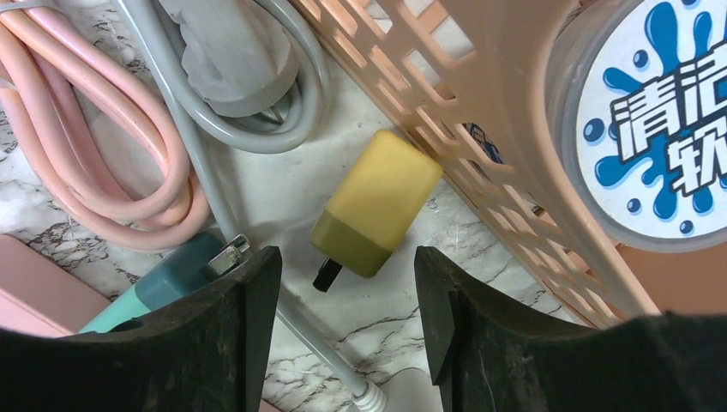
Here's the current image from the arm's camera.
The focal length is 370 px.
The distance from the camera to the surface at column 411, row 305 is 17.3cm.
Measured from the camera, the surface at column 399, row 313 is 17.3cm away.
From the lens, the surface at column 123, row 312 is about 12.1cm away.
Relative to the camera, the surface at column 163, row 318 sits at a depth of 7.9cm.
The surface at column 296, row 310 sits 16.7cm from the camera.
